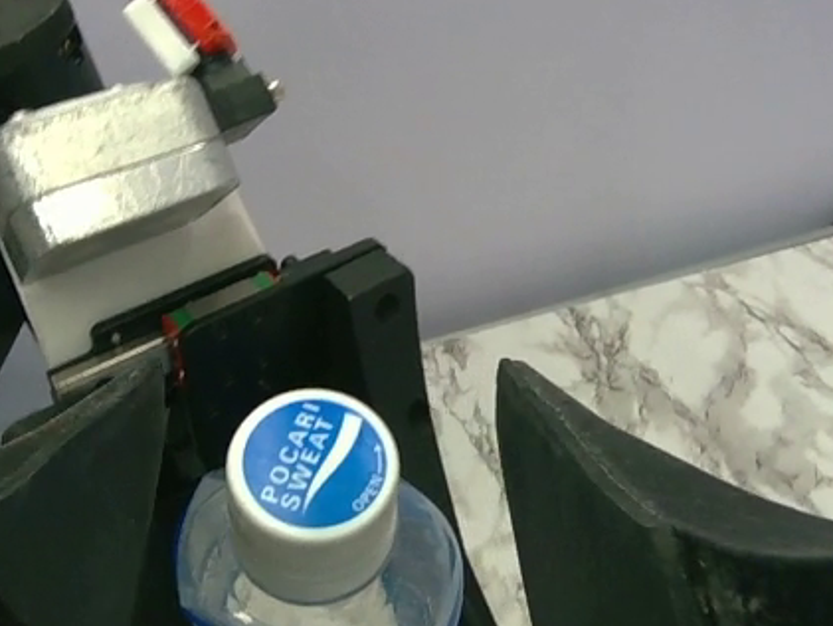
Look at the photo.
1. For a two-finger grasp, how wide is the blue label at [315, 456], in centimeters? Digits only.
2.4
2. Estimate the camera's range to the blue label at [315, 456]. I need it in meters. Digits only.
0.131
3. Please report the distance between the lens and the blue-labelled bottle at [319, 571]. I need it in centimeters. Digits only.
13.0
